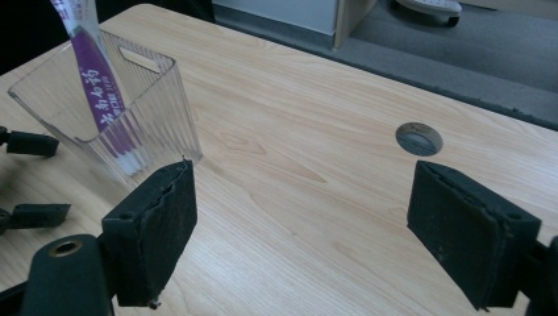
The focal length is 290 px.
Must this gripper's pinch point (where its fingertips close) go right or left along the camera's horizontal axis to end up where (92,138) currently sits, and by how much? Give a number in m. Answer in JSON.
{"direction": "left", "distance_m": 0.132}

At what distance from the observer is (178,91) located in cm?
23.3

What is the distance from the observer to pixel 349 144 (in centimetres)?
31.3

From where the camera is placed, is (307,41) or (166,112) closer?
(166,112)

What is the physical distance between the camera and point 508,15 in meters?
1.592

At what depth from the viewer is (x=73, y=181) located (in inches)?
11.68

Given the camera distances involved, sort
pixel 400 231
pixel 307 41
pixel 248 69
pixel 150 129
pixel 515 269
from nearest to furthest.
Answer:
pixel 515 269, pixel 150 129, pixel 400 231, pixel 248 69, pixel 307 41

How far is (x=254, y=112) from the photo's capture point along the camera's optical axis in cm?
34.8

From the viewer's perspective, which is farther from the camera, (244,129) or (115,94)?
(244,129)

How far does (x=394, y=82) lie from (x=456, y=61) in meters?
1.259

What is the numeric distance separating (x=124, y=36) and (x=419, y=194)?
52.8 cm

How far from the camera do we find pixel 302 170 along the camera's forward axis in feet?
0.966

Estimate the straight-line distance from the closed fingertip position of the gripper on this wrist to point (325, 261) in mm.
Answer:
151

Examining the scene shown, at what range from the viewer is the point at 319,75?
38.7cm

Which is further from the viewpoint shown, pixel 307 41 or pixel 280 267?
pixel 307 41

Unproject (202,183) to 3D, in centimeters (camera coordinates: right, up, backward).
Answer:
(-7.7, -2.5, -28.9)

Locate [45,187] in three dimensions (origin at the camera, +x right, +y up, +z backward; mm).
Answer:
(-241, -30, -293)

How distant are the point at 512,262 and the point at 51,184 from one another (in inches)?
14.52

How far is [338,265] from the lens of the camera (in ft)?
0.774

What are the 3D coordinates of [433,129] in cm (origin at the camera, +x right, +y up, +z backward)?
(17.7, 3.3, -32.3)

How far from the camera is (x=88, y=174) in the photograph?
301mm

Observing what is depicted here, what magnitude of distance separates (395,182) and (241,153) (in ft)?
0.529

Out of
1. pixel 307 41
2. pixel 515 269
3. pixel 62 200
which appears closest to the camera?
pixel 515 269

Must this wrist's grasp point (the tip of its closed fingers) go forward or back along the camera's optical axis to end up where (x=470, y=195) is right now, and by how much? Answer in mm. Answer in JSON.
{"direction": "back", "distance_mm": 42}

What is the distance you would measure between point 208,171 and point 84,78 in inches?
5.33

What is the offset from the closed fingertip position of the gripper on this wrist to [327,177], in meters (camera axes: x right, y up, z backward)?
(0.041, -0.010, -0.176)

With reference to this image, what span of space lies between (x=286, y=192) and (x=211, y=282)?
104mm
